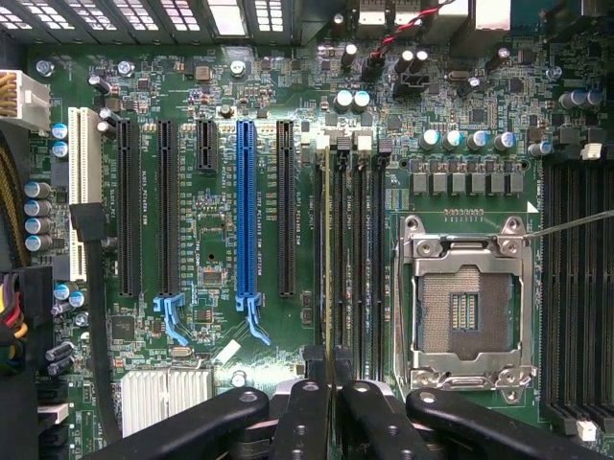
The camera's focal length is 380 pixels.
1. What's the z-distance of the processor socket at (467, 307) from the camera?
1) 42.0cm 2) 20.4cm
2
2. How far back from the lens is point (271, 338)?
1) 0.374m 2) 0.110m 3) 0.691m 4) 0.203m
4
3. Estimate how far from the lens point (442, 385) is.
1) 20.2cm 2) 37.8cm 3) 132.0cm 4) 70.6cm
1
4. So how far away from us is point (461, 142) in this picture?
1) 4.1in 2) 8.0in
2
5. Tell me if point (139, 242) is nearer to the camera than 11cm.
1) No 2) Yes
1
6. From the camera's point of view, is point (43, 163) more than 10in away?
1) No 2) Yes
1
